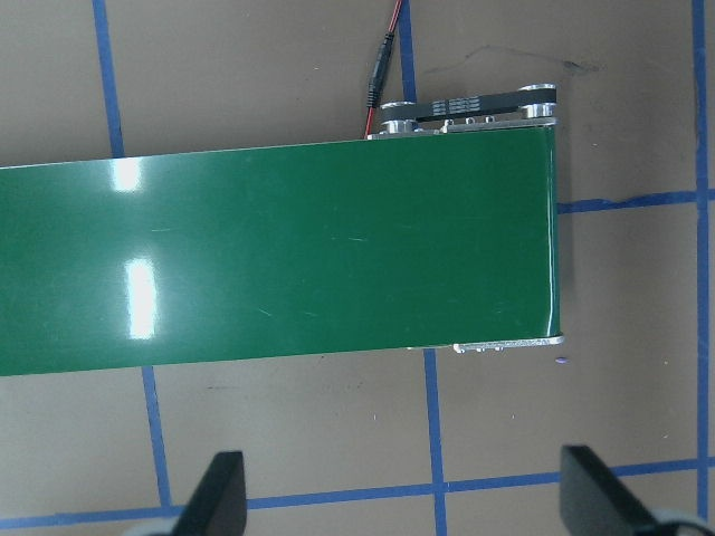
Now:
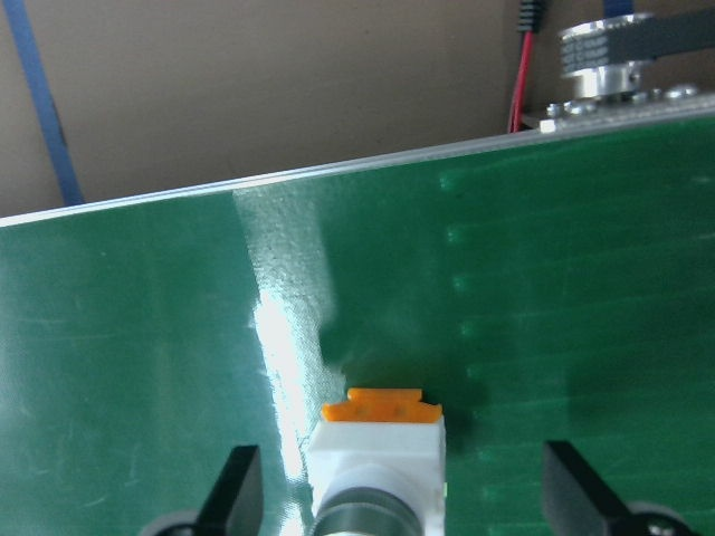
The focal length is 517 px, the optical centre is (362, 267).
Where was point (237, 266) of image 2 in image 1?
[232, 189]
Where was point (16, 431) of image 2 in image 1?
[87, 280]
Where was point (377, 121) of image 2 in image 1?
[299, 141]
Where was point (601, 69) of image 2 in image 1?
[395, 121]
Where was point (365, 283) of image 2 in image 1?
[292, 199]
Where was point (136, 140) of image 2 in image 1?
[164, 139]
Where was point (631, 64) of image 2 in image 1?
[407, 120]
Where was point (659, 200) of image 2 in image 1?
[411, 169]
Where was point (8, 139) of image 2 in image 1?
[82, 131]
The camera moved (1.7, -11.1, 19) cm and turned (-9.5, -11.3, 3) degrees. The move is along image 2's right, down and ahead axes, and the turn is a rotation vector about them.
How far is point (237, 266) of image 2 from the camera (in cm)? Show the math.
In image 1: (232, 189)
Lens distortion: small
With the camera's turn undone = (232, 189) rotated by (9.5, 11.3, -3) degrees = (328, 106)
Shift in y = 106 - 266 = -160 px
Pixels from centre = 106 - 267 = -161 px
Depth = (focal length · move down - pixels from centre · move ahead) / shift = (517 · (-11.1) - (-161) · 19) / (-160) = (-5738.7 - (-3059)) / (-160) = -2679.7 / (-160) = 16.7 cm
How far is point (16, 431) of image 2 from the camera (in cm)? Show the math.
In image 1: (87, 280)
Lens distortion: small
With the camera's turn undone = (87, 280) rotated by (9.5, 11.3, -3) degrees = (204, 207)
Shift in y = 207 - 431 = -224 px
Pixels from centre = 207 - 267 = -60 px
Depth = (focal length · move down - pixels from centre · move ahead) / shift = (517 · (-11.1) - (-60) · 19) / (-224) = (-5738.7 - (-1140)) / (-224) = -4598.7 / (-224) = 20.5 cm
